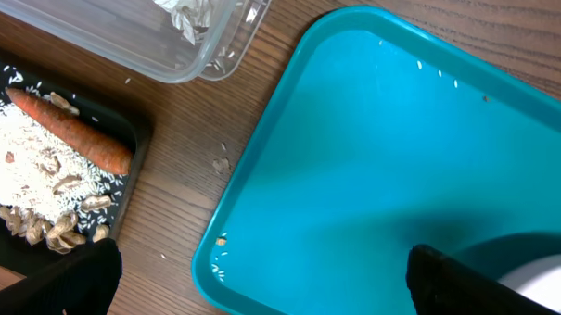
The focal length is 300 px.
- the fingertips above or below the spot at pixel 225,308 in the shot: above
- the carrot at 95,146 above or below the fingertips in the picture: above
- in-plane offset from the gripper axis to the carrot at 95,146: left by 14 cm, then down by 4 cm
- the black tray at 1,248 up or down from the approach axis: down
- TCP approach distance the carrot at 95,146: 15 cm
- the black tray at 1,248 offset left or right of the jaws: left by 27 cm
